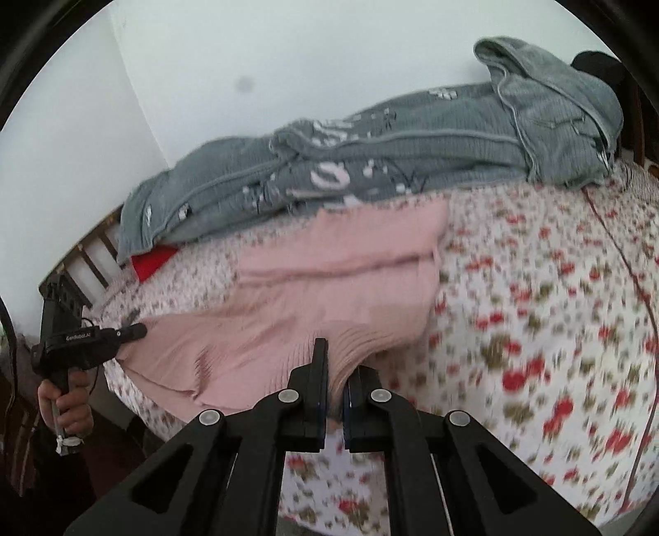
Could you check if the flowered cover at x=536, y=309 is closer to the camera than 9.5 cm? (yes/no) no
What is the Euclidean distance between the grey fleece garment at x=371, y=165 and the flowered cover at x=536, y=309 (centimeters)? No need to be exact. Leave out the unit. 46
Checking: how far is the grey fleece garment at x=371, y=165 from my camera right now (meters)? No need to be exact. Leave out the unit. 0.53
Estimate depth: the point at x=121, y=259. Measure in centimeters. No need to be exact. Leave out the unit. 80
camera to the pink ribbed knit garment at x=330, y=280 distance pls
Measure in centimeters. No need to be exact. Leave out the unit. 37
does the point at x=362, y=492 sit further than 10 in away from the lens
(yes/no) no
